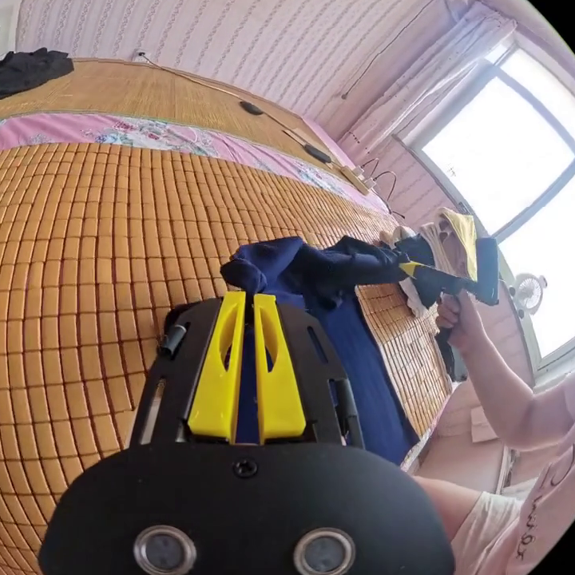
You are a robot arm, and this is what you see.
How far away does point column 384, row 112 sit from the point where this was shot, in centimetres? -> 172.5 cm
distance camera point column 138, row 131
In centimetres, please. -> 45.8 cm
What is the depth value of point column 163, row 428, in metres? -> 0.052 m
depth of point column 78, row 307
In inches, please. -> 8.5 in
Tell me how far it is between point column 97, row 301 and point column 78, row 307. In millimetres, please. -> 29 mm
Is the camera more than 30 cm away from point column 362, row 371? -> yes
